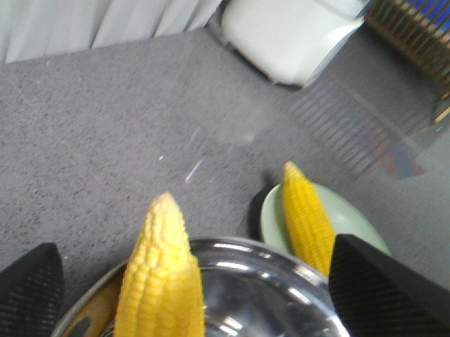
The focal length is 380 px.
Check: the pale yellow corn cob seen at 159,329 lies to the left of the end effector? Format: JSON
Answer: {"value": true}
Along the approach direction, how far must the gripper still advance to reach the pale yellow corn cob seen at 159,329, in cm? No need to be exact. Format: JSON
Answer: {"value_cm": 3}
